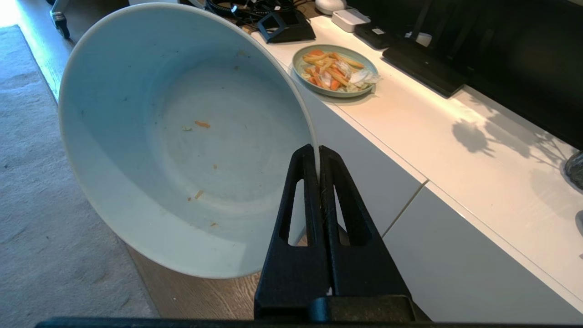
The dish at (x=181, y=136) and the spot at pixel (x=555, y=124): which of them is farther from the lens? the spot at pixel (x=555, y=124)
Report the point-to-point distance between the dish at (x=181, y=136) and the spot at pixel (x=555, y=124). 0.795 metres
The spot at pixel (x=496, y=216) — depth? 0.474 metres
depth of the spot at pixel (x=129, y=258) 0.756 metres
